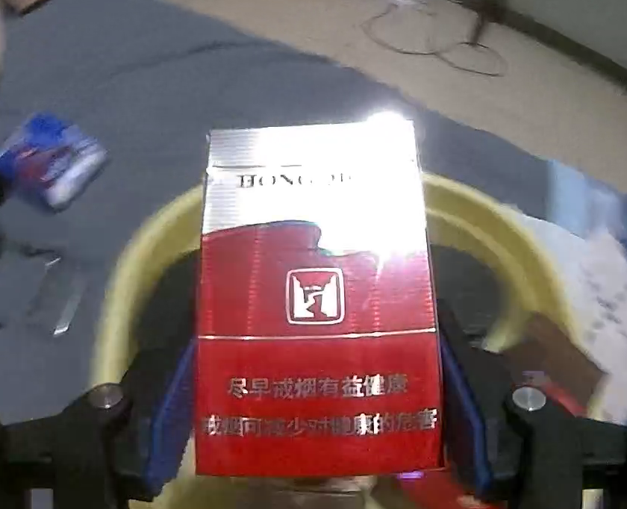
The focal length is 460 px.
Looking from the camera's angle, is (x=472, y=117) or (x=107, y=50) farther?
(x=472, y=117)

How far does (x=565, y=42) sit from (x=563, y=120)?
64.7 centimetres

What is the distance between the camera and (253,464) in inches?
3.66

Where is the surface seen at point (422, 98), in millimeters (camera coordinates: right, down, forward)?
(318, -446, 1251)

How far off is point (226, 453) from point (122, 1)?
491 mm

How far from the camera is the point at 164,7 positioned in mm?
417

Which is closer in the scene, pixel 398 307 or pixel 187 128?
pixel 398 307

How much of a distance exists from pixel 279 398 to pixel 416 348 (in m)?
0.03

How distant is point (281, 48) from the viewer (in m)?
0.40

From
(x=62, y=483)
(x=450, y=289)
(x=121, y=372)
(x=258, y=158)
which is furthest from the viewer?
(x=450, y=289)

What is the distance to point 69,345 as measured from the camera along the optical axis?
0.23 meters

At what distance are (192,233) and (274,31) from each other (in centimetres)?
129.3

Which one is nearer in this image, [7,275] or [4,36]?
[7,275]

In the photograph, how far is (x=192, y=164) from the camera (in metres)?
0.31

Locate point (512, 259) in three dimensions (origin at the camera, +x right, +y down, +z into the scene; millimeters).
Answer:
(126, 6, 275)

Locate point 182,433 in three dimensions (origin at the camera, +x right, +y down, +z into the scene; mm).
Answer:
(-27, 38, 89)

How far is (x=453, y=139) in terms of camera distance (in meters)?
0.37

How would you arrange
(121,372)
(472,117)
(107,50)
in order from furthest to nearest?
(472,117) > (107,50) > (121,372)

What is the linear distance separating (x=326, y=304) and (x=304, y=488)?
12.9 cm

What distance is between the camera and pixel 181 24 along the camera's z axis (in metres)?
0.40

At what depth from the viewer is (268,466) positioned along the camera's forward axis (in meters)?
0.09

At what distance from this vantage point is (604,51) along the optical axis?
160.6cm

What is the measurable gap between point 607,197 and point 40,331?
442mm
